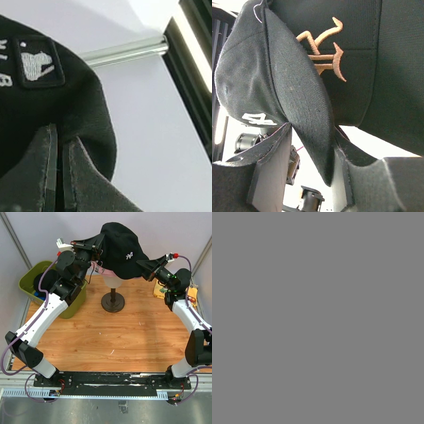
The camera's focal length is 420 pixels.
The MLB label at pixel <34, 62> or point <210, 16>, which one's closer?
the MLB label at pixel <34, 62>

So how much further back is point <92, 44> than point <36, 117>, then? I need it in centimeters.
69 cm

Of point <193, 146> and point <99, 180>, which sits deeper in the scene?
point <193, 146>

the depth at point <60, 20>? I need it in centimeters.
74 cm

